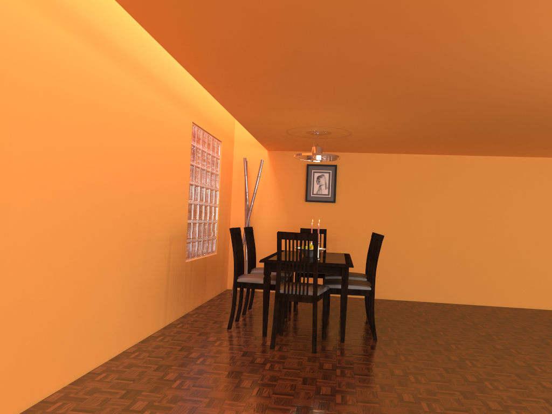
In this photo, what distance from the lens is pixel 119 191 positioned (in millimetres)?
2905

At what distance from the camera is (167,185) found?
3693 millimetres

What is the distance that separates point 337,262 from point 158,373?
1.54 meters

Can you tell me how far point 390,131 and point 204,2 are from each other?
2746 mm

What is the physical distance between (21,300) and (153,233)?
4.74 ft

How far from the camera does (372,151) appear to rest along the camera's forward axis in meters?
5.55

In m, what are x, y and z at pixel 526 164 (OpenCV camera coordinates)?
(2.85, -0.48, 5.44)

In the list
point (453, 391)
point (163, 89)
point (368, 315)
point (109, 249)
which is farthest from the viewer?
point (368, 315)

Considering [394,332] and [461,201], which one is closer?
[394,332]

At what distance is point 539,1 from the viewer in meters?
1.74

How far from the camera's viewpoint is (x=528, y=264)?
5409mm

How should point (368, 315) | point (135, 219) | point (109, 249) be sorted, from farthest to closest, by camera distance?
point (368, 315) → point (135, 219) → point (109, 249)

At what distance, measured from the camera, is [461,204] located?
5.53 m

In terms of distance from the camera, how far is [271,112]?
373 centimetres

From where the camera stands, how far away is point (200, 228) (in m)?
4.68

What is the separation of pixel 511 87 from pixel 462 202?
9.56 ft

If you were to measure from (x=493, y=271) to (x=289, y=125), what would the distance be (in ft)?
9.95

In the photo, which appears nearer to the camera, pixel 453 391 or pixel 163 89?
pixel 453 391

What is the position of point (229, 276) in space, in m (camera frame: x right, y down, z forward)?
(-0.57, 0.85, 5.86)

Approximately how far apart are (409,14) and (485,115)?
1913 millimetres

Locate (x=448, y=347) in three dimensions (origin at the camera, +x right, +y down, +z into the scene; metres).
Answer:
(1.27, 1.03, 3.50)

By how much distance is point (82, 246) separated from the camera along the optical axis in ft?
8.23

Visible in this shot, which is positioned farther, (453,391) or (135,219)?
(135,219)
